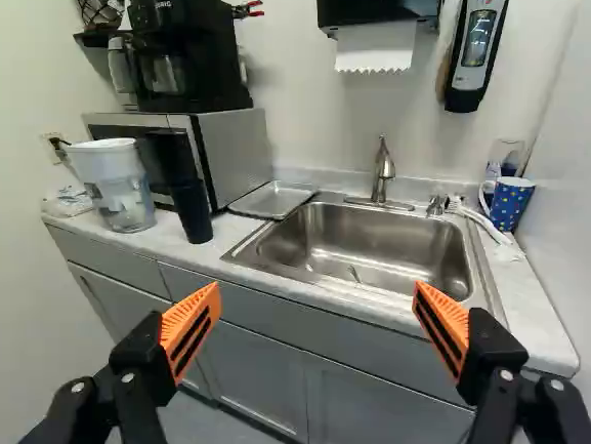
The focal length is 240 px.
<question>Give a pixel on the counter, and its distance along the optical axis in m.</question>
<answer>[537, 307], 0.413m</answer>
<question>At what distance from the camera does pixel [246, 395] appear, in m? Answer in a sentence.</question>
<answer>The camera is 0.888m from pixel [246, 395].</answer>
